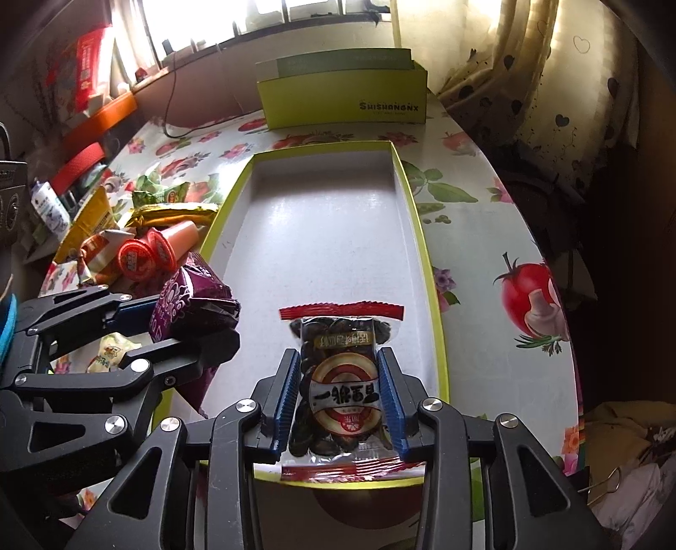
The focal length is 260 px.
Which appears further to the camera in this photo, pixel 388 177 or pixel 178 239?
pixel 388 177

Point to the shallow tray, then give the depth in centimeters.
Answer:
(321, 237), 21.0 centimeters

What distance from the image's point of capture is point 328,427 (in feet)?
0.329

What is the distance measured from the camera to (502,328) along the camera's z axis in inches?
5.89

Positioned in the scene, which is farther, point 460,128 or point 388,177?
point 460,128

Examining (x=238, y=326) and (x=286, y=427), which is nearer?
(x=286, y=427)

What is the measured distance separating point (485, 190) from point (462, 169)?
0.046 m

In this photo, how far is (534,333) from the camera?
142 mm

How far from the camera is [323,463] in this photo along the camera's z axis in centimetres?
9.2

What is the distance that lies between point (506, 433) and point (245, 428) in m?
0.082

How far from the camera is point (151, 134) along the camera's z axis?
1.525ft

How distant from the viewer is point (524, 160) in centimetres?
46.5

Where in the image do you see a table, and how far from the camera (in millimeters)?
[478, 237], 196 millimeters

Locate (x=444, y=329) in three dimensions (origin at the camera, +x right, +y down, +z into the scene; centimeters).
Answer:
(6.9, 2.7, 15.6)

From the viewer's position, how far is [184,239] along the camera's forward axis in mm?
209

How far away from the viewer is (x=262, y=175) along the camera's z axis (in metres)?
0.264

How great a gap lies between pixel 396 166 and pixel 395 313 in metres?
0.160

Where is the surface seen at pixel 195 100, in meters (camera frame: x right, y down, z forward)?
(-0.422, -0.558, 0.539)
